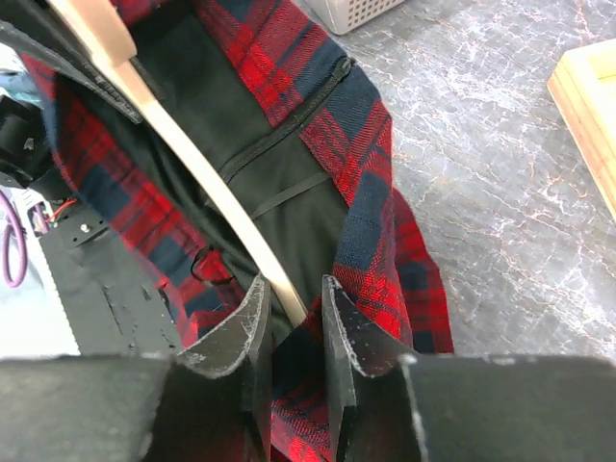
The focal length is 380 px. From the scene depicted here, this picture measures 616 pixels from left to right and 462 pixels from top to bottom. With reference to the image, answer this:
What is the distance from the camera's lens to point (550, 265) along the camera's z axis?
386mm

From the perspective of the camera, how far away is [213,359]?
0.243ft

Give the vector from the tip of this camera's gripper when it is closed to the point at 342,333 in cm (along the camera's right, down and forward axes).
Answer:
(1.1, 0.4, -5.8)

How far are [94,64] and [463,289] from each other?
37.0 cm

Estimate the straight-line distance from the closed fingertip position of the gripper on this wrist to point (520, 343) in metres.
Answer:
0.32

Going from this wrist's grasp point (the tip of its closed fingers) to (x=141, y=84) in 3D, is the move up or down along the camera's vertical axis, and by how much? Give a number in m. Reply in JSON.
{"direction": "up", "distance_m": 0.084}

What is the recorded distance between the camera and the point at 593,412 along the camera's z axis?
32 mm

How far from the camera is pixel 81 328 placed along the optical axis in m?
0.45

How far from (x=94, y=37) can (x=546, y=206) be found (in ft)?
1.43

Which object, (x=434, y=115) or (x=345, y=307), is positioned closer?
(x=345, y=307)

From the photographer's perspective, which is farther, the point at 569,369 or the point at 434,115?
the point at 434,115

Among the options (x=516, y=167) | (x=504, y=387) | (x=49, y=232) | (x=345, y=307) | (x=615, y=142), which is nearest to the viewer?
(x=504, y=387)

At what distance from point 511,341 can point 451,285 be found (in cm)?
7.6

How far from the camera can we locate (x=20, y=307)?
1.553 feet

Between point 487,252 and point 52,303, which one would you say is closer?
point 487,252

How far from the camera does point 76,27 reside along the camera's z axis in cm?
14.2

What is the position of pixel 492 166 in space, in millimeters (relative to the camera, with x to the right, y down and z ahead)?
(216, -76, 435)

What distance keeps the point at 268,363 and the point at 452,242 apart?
0.34 metres

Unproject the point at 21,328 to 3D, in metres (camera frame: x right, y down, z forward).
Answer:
(-0.354, 0.120, 0.462)

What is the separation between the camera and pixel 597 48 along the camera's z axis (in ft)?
1.33

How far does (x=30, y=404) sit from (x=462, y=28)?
614 millimetres

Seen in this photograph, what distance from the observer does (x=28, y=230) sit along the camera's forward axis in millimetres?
517

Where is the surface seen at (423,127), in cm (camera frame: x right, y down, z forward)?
(14.7, -13.0, 46.9)

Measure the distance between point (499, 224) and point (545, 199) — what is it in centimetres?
5.9

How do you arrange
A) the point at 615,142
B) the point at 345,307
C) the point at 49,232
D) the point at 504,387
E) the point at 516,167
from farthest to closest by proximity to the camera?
the point at 49,232 → the point at 516,167 → the point at 615,142 → the point at 345,307 → the point at 504,387

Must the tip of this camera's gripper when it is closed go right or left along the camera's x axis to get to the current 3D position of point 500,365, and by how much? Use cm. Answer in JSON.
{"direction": "right", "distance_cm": 2.0}

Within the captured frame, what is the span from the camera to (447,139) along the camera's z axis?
45.8 centimetres
